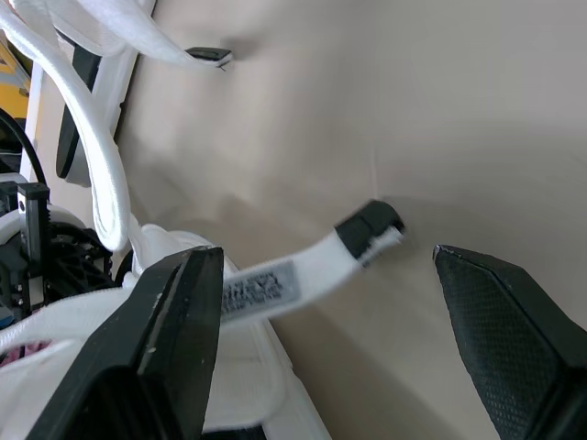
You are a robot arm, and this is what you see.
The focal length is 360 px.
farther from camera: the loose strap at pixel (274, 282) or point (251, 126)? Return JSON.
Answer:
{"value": "point (251, 126)"}
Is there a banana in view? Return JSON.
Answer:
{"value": false}
